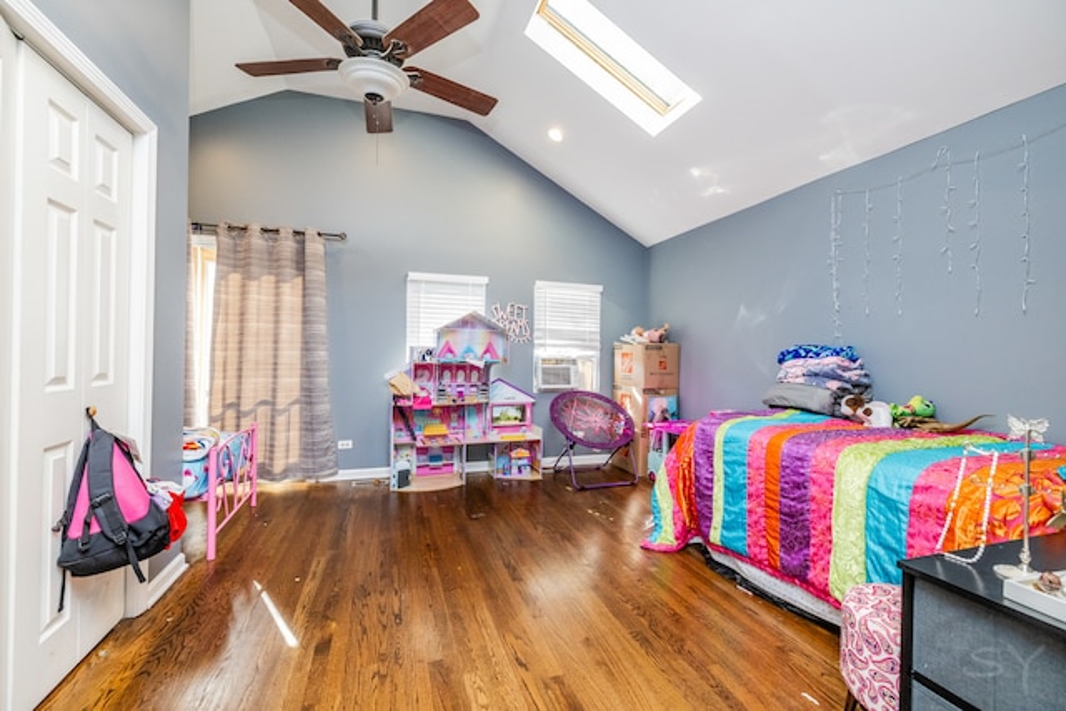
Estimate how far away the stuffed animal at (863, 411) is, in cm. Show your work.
Edge pixels: (840, 404), (893, 419)
True size ≈ 31.8 cm
Size in the image = √((893 - 840)² + (419 - 404)²) = 55 px
Focal length ≈ 440 px
Distance = focal length × true size / size in the image = 440 × 31.8 / 55 = 254.4 cm
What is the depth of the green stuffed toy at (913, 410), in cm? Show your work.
Edge pixels: (890, 410), (935, 405)
True size ≈ 24.5 cm
Size in the image = √((935 - 890)² + (410 - 405)²) = 45 px
Distance = focal length × true size / size in the image = 440 × 24.5 / 45 = 239.6 cm
